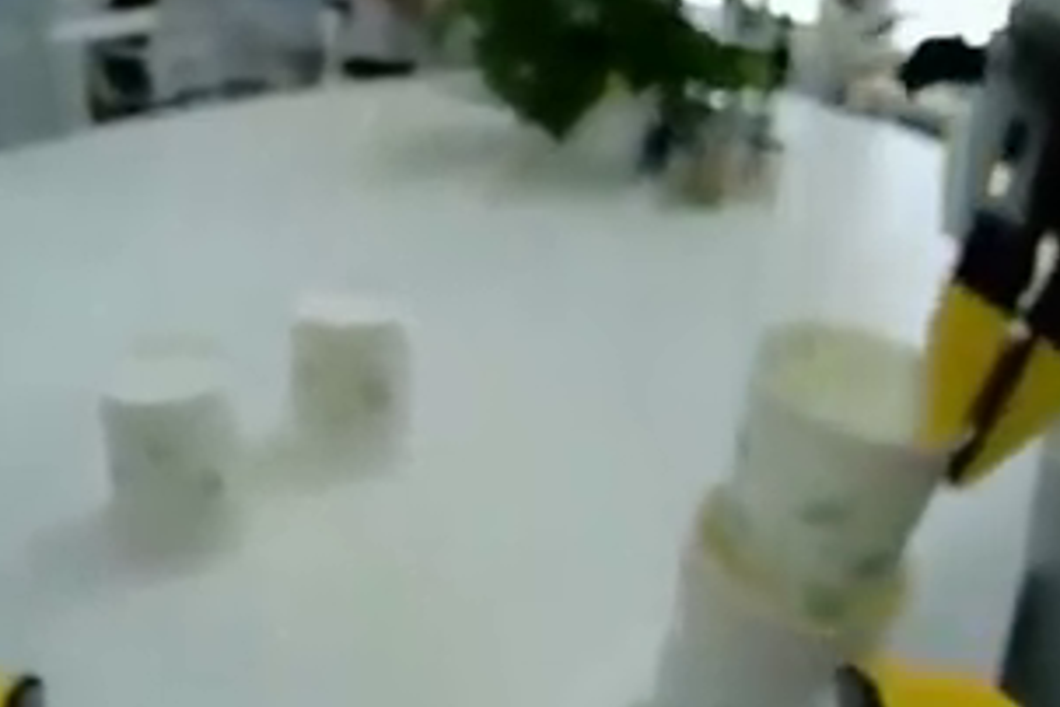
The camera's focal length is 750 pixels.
A vertical partition drawn in the image halfway between the cup and the green plant splits the picture in two. Which part holds the cup: right or left?
left
If you trim the photo inward from its right edge, which gets cut off first, the green plant or the cup?
the green plant
In a camera coordinate system whose z axis points into the scene, would the cup sit at a higher z than the green plant?
no
Suppose you list the objects from nearest to farthest relative to the camera. Is the green plant listed later than the cup?
yes
